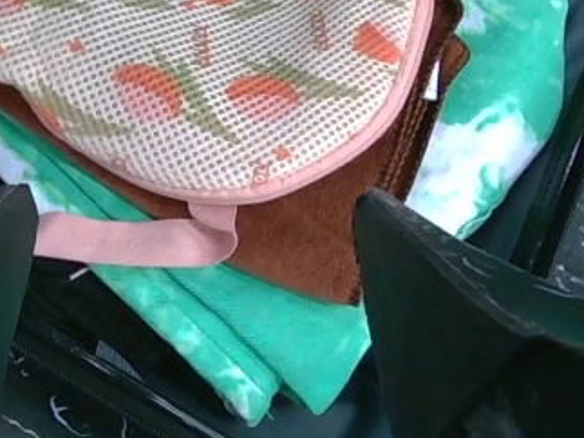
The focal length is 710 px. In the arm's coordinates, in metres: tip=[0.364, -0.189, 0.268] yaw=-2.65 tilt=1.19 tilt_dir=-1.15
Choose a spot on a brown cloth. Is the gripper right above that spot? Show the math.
Brown cloth: at (295, 239)
Going straight down, the gripper lands at: (135, 274)
Offset right in the picture ≈ 0.064 m
Offset up in the picture ≈ 0.014 m
Picture right, in the arm's axes = (cos(yaw), sin(yaw)) = (cos(-2.65), sin(-2.65)) = (-0.882, -0.472)
Picture up, in the arm's axes = (-sin(yaw), cos(yaw)) = (0.472, -0.882)
Move = offset right × picture right + offset up × picture up = 0.064 × (-0.882, -0.472) + 0.014 × (0.472, -0.882) = (-0.050, -0.043) m
New position = tip + move = (0.364, -0.189) + (-0.050, -0.043) = (0.314, -0.232) m
Length of the move = √((-0.050)² + (-0.043)²) = 0.066 m
Lined up (within 0.02 m)? 0.066 ≥ 0.02, so no
